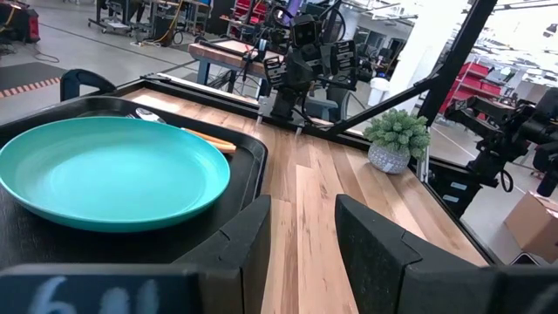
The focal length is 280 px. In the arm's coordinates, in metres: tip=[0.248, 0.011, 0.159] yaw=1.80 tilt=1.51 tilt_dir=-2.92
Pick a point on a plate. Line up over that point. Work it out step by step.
Plate: pixel (107, 174)
Spot straight below the gripper: below the picture
Error right in the picture ~ -0.204 m
Error up in the picture ~ 0.234 m
Picture right, in the arm's axes = (cos(yaw), sin(yaw)) = (cos(1.80), sin(1.80)) = (-0.227, 0.974)
Picture up, in the arm's axes = (-sin(yaw), cos(yaw)) = (-0.974, -0.227)
Move = error right * picture right + error up * picture up = -0.204 * (-0.227, 0.974) + 0.234 * (-0.974, -0.227) = (-0.182, -0.252) m
Goal = tip + move = (0.248, 0.011) + (-0.182, -0.252) = (0.066, -0.241) m
Length of the move = sqrt((-0.182)**2 + (-0.252)**2) = 0.311 m
Already lined up (within 0.02 m)? 0.311 >= 0.02, so no
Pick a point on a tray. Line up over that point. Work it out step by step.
Tray: pixel (37, 241)
Spot straight below the gripper: below the picture
Error right in the picture ~ -0.201 m
Error up in the picture ~ 0.115 m
Picture right, in the arm's axes = (cos(yaw), sin(yaw)) = (cos(1.80), sin(1.80)) = (-0.227, 0.974)
Picture up, in the arm's axes = (-sin(yaw), cos(yaw)) = (-0.974, -0.227)
Move = error right * picture right + error up * picture up = -0.201 * (-0.227, 0.974) + 0.115 * (-0.974, -0.227) = (-0.066, -0.222) m
Goal = tip + move = (0.248, 0.011) + (-0.066, -0.222) = (0.182, -0.211) m
Length of the move = sqrt((-0.066)**2 + (-0.222)**2) = 0.232 m
Already lined up (within 0.02 m)? 0.232 >= 0.02, so no
